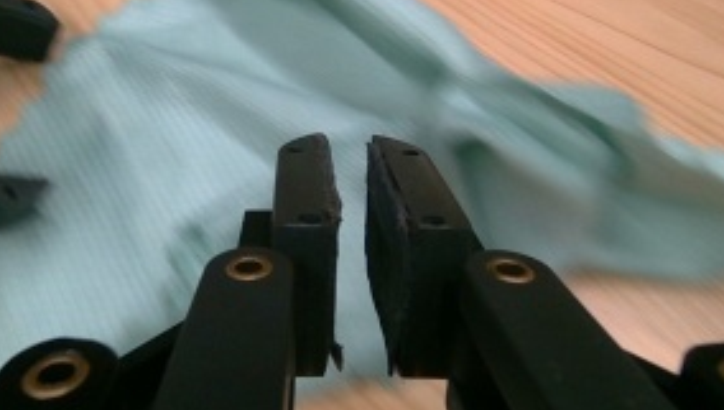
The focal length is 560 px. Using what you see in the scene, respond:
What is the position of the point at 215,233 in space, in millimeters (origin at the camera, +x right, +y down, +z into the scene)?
(-44, 8, 163)

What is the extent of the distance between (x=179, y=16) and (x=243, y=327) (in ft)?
0.542

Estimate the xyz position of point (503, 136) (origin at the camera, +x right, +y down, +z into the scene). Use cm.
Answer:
(4.2, -2.1, 17.1)

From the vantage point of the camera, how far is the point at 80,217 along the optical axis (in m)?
0.164

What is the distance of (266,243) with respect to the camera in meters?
0.086

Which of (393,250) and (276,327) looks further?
(393,250)

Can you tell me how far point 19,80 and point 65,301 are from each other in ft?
0.281

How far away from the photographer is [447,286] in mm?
80

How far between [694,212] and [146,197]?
162 mm

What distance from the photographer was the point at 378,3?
0.614 ft

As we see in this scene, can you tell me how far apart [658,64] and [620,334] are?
0.092 meters

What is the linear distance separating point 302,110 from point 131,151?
57mm

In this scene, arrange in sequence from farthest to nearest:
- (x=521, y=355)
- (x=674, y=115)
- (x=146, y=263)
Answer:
(x=674, y=115) > (x=146, y=263) > (x=521, y=355)

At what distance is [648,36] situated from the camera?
0.195 m

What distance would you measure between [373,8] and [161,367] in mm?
152

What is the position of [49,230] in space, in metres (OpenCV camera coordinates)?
(-0.096, 0.008, 0.162)

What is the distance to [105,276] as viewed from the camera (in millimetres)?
157

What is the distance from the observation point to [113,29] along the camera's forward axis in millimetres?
191

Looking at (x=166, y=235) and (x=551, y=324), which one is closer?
(x=551, y=324)

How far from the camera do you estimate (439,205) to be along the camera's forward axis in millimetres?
85

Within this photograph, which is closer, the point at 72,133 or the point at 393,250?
the point at 393,250

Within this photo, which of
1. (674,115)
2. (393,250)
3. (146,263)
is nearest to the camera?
(393,250)

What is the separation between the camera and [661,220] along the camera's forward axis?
170mm
